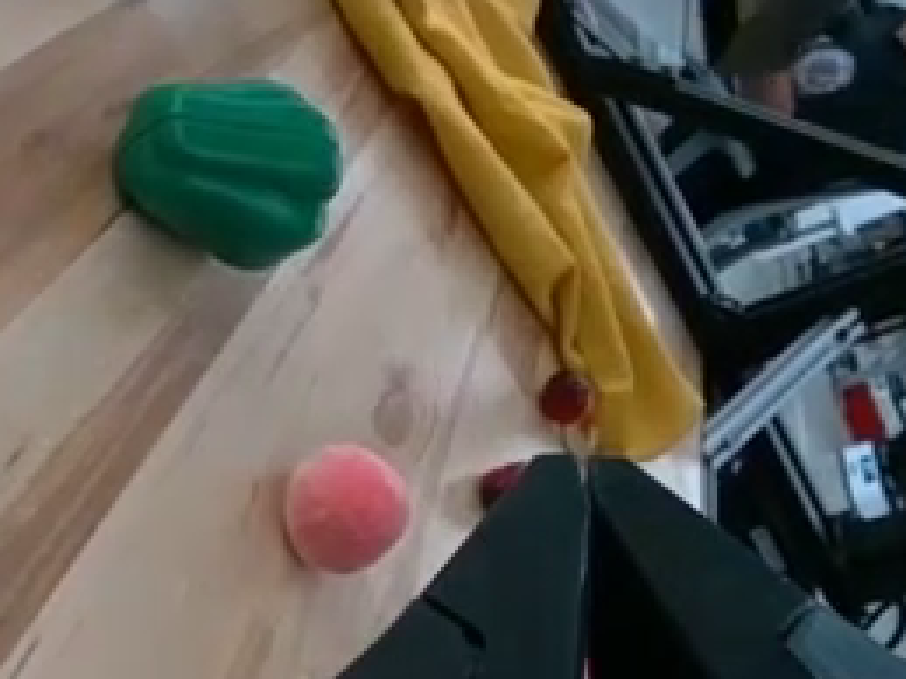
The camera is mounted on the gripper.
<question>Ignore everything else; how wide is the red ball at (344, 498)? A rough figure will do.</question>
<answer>3cm</answer>
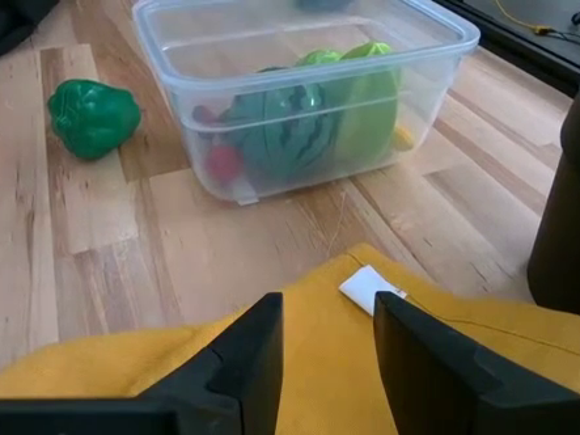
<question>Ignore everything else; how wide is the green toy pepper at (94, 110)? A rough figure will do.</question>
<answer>5cm</answer>
